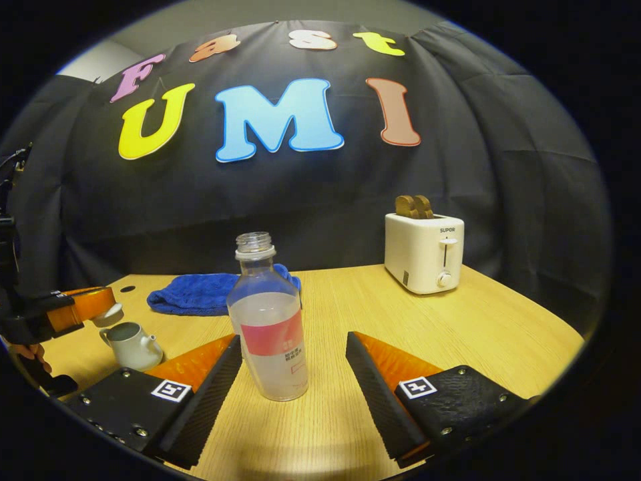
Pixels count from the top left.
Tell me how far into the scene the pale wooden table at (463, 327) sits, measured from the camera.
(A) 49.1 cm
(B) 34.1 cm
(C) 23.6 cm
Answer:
C
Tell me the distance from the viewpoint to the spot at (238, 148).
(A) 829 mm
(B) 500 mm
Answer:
B
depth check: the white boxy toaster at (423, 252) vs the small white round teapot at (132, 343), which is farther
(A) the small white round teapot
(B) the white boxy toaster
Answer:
B
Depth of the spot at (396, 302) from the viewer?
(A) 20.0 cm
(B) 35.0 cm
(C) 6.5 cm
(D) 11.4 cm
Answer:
B
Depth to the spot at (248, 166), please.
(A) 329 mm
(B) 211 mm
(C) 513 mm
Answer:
C
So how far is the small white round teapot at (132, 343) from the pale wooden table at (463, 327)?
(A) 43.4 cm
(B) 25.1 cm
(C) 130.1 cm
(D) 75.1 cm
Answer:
A
